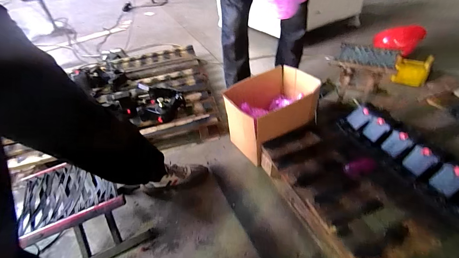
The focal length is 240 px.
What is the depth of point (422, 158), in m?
0.681
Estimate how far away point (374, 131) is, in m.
0.821
